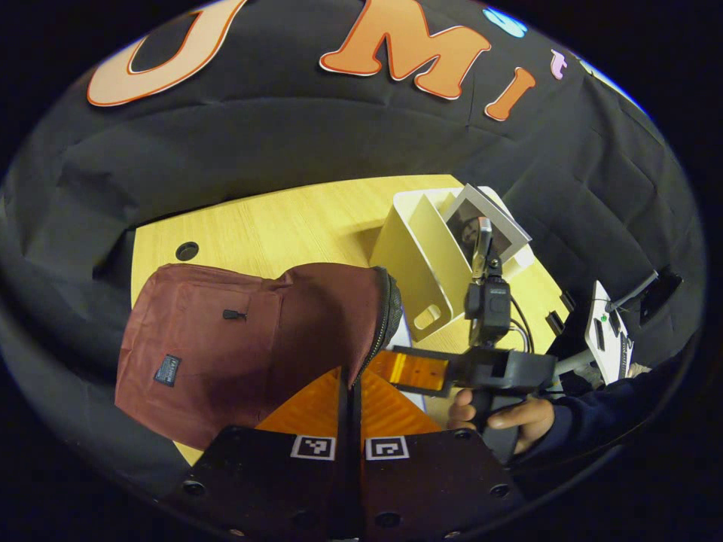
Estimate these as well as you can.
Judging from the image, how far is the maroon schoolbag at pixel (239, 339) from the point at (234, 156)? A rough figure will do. Roughly 16 inches in a straight line.
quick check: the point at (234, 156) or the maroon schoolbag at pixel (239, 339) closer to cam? The maroon schoolbag at pixel (239, 339) is nearer.
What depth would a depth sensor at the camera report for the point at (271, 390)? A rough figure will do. About 10 inches from the camera.
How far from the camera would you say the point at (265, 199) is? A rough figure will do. The camera is 23 inches from the point at (265, 199).
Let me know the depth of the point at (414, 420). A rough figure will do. The point at (414, 420) sits about 3 inches away.
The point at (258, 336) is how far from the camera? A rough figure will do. Maybe 12 inches.
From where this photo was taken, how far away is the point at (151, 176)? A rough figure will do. 12 inches from the camera.
